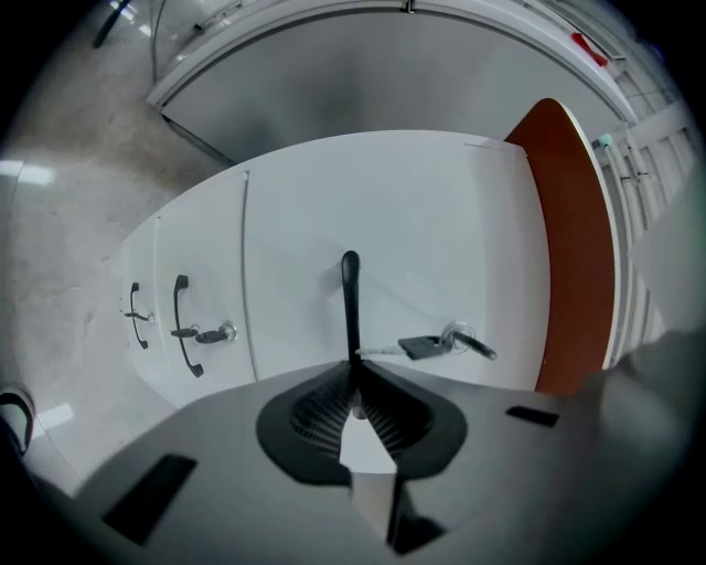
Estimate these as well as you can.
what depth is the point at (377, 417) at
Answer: 83 mm.
